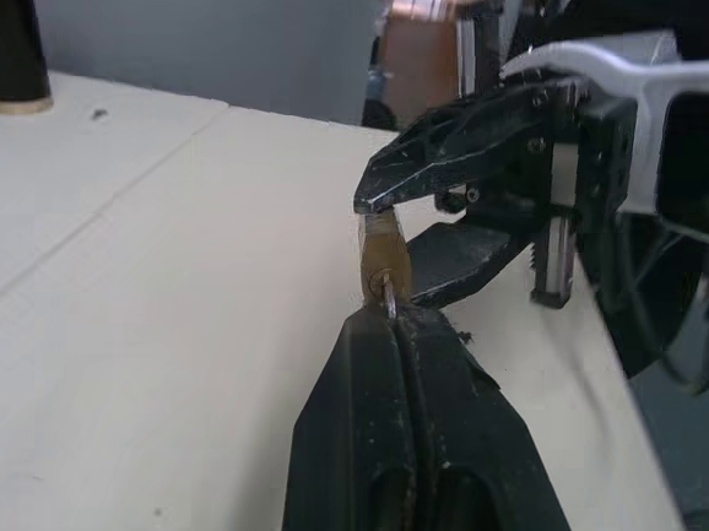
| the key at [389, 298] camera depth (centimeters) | 9.6 |
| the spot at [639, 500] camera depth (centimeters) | 22.2 |
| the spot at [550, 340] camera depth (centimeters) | 30.1 |
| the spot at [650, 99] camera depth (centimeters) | 14.6 |
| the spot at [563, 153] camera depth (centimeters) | 14.8 |
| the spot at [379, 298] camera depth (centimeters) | 9.7 |
